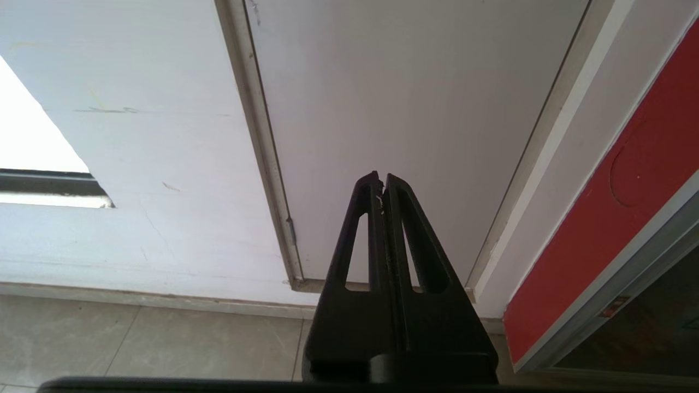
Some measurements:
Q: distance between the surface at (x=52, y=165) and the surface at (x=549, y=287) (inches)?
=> 48.7 in
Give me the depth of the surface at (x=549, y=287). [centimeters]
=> 79.5 cm
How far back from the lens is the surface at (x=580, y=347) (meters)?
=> 0.815 m
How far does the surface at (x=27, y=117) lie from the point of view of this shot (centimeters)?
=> 78.8 cm
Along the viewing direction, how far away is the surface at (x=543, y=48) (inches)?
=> 21.4 in
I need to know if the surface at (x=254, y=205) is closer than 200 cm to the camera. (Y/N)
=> Y
